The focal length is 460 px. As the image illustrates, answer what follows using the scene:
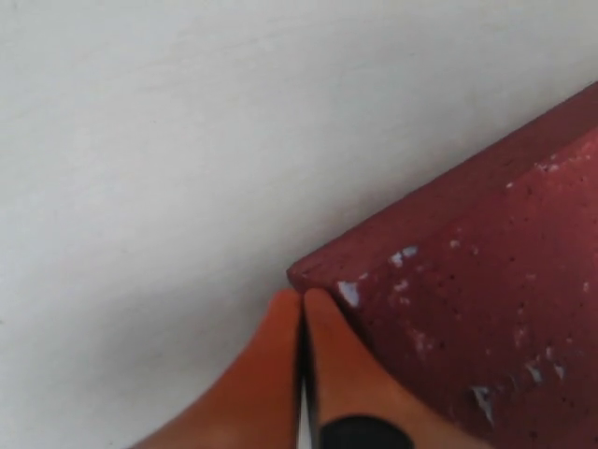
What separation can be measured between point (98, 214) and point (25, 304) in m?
0.03

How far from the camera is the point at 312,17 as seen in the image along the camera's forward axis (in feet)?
0.54

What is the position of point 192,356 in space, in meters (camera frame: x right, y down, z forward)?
(-0.032, 0.047, 0.143)

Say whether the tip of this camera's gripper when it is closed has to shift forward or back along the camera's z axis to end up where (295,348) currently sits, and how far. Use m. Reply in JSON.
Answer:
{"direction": "back", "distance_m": 0.031}

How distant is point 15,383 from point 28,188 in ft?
0.18

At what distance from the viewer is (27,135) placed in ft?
0.43

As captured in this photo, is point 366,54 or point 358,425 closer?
point 358,425

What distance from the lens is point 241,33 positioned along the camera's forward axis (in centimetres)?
15.4

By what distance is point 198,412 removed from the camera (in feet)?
0.22

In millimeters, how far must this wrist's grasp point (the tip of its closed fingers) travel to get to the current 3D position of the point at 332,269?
16

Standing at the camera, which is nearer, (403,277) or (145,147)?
(403,277)

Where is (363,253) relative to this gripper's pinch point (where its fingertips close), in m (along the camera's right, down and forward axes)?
(0.016, -0.018, 0.002)

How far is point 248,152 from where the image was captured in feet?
0.50

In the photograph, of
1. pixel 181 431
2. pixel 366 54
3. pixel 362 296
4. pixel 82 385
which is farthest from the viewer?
pixel 366 54

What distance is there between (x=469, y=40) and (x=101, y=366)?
175 millimetres

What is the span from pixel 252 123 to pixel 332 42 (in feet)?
0.14

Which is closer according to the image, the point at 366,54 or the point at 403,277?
the point at 403,277

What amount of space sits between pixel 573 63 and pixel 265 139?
14.3 cm

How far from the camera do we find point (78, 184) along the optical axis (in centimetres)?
13.6

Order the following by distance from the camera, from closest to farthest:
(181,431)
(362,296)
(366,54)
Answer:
(181,431) < (362,296) < (366,54)

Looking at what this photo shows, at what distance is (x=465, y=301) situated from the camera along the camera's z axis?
109 mm

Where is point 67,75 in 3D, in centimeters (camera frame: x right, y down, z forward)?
(-6.8, -3.8, 13.7)

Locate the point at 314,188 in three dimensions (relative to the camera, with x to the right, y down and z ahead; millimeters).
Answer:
(6, -5, 160)

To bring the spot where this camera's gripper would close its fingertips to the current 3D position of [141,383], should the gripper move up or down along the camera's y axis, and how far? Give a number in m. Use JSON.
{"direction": "down", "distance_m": 0.022}

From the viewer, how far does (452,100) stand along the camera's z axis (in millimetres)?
180

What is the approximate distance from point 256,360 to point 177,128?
8.7 centimetres

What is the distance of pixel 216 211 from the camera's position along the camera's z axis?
5.84 inches
